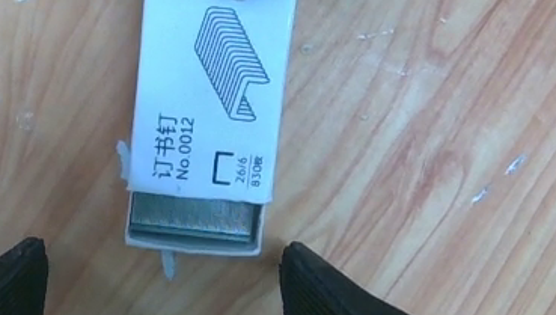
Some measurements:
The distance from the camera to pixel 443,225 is 0.162 metres.
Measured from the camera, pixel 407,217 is 0.160 metres away.
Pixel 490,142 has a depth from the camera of 0.163 metres.
